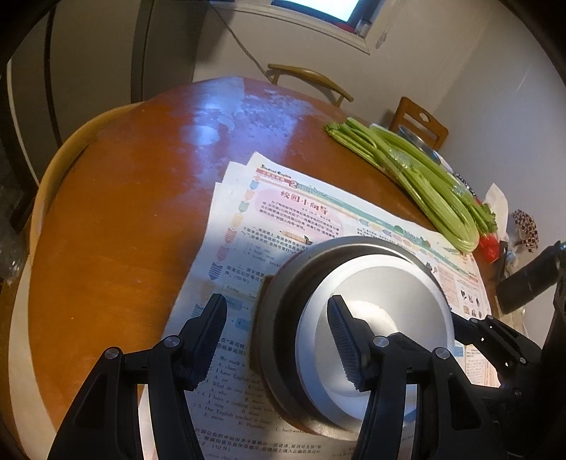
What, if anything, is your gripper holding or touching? A white bowl
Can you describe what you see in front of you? Black gripper fingers are at a white bowl next to a larger grey one, on printed paper on a brown wooden table with a bunch of celery further back.
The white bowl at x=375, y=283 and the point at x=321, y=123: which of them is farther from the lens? point at x=321, y=123
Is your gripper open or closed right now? Partly open
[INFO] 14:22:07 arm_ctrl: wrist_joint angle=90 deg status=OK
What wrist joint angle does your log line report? The log reports a wrist joint angle of 90 degrees.
